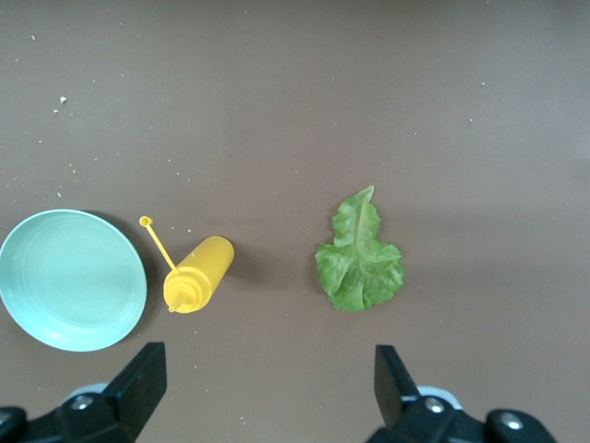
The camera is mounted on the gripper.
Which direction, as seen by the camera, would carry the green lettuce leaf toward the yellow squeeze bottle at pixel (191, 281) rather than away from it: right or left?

Left

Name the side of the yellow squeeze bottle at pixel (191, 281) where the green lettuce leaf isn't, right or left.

Left

